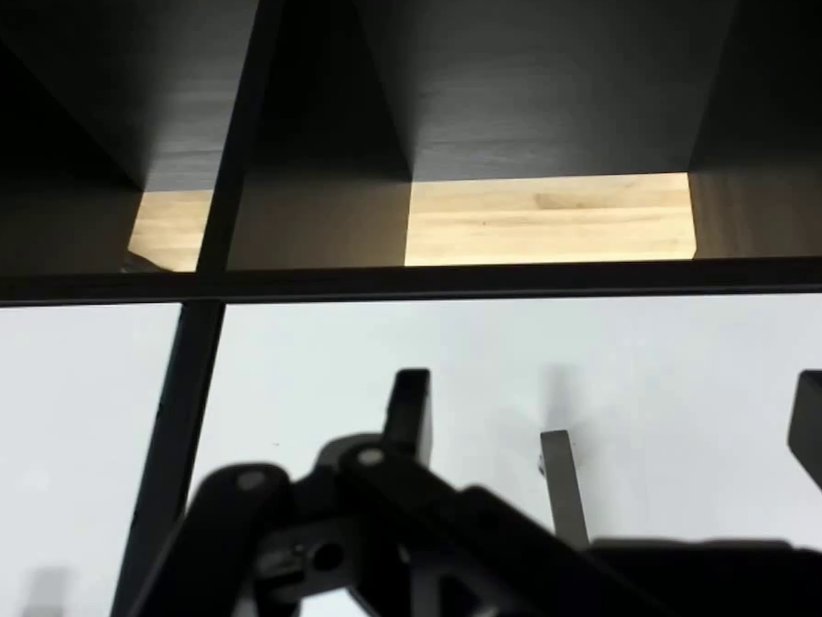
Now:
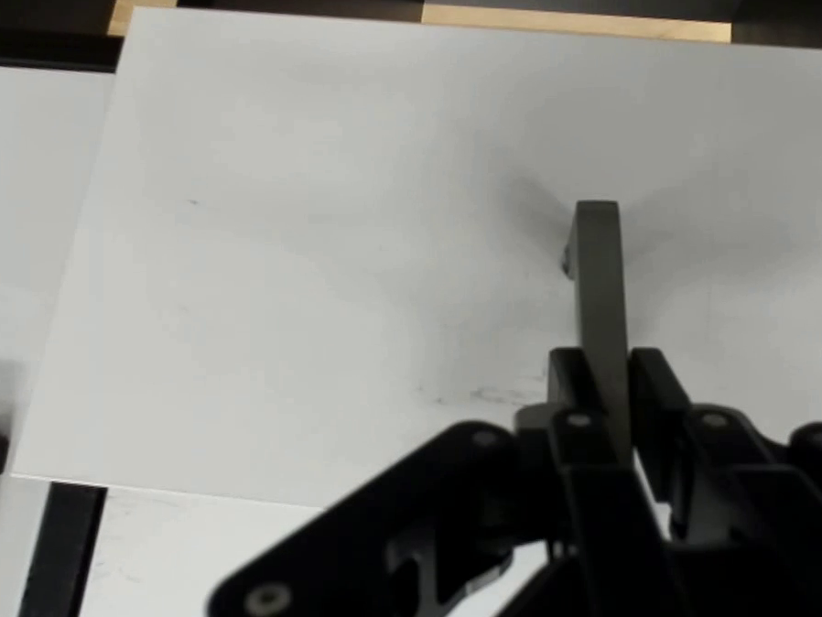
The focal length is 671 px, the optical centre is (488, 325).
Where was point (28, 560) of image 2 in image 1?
out of view
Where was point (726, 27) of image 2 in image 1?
[682, 177]
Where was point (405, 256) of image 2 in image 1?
hidden
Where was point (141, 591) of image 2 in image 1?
out of view
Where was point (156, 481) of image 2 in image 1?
out of view
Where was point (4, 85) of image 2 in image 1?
[57, 321]
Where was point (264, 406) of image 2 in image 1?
hidden
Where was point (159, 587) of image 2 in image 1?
out of view
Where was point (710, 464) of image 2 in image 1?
on the gripper
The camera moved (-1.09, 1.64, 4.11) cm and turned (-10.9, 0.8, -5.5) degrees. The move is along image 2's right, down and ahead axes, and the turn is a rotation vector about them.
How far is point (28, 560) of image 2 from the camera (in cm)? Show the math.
Match in image 1: out of view, so can't triangulate
Estimated depth ≈ 24.5 cm
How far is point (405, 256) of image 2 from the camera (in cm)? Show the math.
Match in image 1: hidden, so can't triangulate
Estimated depth ≈ 21.2 cm
